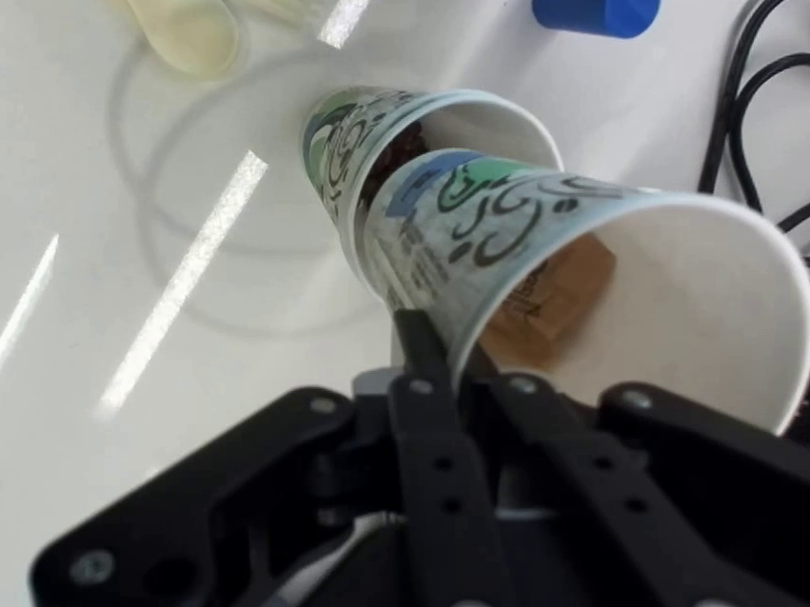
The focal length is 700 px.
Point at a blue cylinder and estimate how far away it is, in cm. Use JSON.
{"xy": [599, 2], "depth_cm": 31.3}
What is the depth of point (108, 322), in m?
0.37
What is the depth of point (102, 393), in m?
0.38
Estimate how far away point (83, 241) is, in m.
0.35
